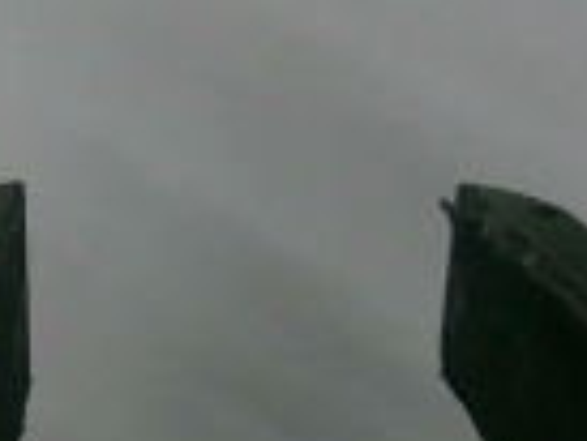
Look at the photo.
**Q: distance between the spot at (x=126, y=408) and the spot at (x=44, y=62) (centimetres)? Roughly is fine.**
6 cm.

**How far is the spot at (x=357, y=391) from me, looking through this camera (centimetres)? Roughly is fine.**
15 cm.

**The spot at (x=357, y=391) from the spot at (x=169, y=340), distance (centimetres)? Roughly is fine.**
3 cm.

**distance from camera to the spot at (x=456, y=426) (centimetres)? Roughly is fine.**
16 cm.

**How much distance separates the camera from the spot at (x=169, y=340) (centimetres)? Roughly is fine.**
15 cm.

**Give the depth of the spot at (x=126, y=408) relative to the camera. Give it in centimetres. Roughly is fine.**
15 cm.

